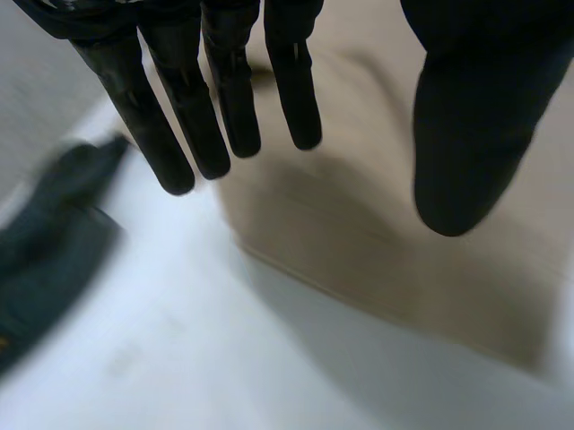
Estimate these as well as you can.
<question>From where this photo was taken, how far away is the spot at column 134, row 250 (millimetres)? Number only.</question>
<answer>316</answer>
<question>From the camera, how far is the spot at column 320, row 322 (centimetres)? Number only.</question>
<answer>20.2</answer>
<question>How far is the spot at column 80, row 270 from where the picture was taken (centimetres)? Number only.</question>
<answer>30.2</answer>
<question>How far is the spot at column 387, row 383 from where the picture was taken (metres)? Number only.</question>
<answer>0.170</answer>
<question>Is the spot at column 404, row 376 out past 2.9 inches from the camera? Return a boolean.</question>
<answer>True</answer>
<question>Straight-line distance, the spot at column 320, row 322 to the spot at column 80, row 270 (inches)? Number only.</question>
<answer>8.8</answer>
